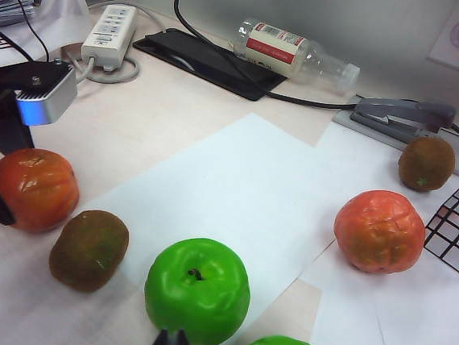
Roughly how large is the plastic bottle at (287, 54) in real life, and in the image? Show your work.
True size ~ 20.4 cm
Endpoints: (237, 33), (355, 82)
Apparent size = sqrt((355 - 237)**2 + (82 - 33)**2) = 128 px
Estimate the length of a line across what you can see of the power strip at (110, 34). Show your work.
True size ~ 6.0 cm
Endpoints: (93, 28), (129, 42)
Apparent size = sqrt((129 - 93)**2 + (42 - 28)**2) = 39 px
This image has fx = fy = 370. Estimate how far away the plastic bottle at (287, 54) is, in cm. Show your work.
Distance from the camera = focal length * true size / apparent size = 370 * 20.4 / 128 = 59.0 cm
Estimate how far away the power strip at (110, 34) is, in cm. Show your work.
Distance from the camera = focal length * true size / apparent size = 370 * 6.0 / 39 = 56.9 cm
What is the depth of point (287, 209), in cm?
40.5
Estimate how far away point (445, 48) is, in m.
0.492
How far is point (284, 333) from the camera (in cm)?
30.8
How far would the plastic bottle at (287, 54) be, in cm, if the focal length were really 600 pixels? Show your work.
Distance from the camera = focal length * true size / apparent size = 600 * 20.4 / 128 = 95.6 cm
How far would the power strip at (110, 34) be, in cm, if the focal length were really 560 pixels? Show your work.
Distance from the camera = focal length * true size / apparent size = 560 * 6.0 / 39 = 86.2 cm
